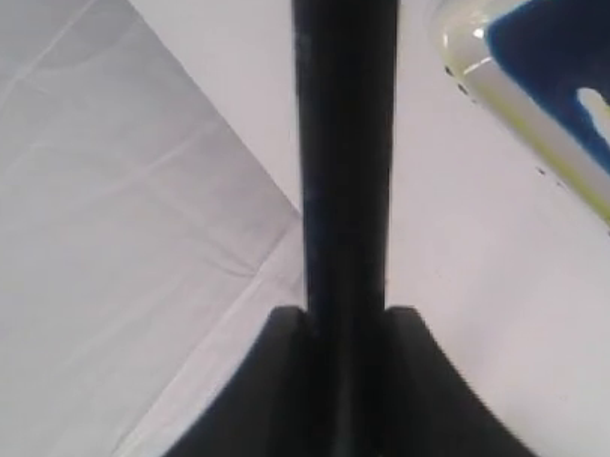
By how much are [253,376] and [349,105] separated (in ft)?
0.12

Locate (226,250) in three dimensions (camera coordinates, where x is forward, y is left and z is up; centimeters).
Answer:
(72.5, 7.6, -2.1)

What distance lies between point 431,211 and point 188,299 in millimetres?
364

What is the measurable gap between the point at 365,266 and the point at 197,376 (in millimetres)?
692

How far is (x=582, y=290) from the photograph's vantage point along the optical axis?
1.156ft

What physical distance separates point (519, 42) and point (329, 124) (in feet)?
0.51

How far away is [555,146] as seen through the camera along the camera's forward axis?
0.24 meters

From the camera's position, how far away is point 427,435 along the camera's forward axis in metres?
0.08

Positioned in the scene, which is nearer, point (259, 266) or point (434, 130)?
point (434, 130)

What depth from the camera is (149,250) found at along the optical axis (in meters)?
0.67

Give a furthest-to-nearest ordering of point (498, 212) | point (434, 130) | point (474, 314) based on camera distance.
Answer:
point (474, 314), point (498, 212), point (434, 130)

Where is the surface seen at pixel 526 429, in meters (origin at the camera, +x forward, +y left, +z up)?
(0.746, -0.219, -0.197)

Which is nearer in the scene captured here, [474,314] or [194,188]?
[474,314]

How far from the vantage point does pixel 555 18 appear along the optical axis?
196 millimetres

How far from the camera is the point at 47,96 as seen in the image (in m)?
0.55

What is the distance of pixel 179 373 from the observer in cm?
74.5

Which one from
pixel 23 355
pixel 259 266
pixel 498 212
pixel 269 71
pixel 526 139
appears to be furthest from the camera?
pixel 259 266

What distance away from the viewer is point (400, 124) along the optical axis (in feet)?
1.11

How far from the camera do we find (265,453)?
0.08 metres

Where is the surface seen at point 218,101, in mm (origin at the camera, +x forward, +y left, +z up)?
(562, 66, 97)

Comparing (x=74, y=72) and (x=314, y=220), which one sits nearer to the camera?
(x=314, y=220)

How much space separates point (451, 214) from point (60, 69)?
32.2 cm
